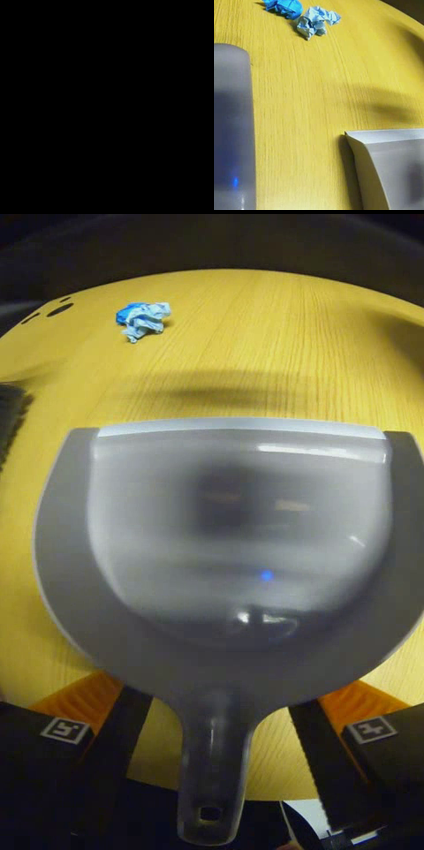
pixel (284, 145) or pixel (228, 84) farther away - Pixel (284, 145).
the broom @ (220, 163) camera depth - 7 centimeters.
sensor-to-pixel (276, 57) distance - 21 centimeters.
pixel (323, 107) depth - 20 centimeters.
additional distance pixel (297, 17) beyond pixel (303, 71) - 4 centimeters.
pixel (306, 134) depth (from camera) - 18 centimeters.
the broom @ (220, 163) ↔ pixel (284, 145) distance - 9 centimeters.
